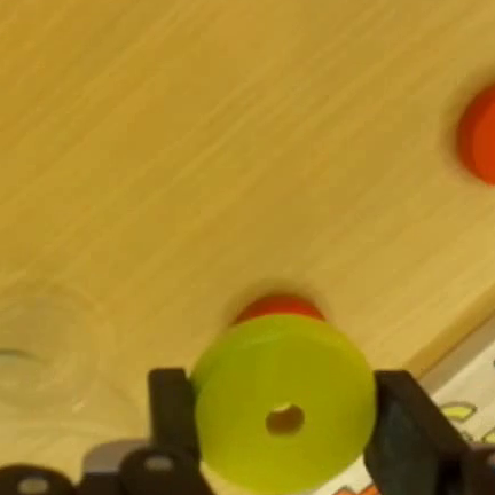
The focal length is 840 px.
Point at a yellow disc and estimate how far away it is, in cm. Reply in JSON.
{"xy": [283, 444], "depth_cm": 16.3}
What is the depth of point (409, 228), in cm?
30.5
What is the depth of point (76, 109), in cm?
26.9
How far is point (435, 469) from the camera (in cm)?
13.4
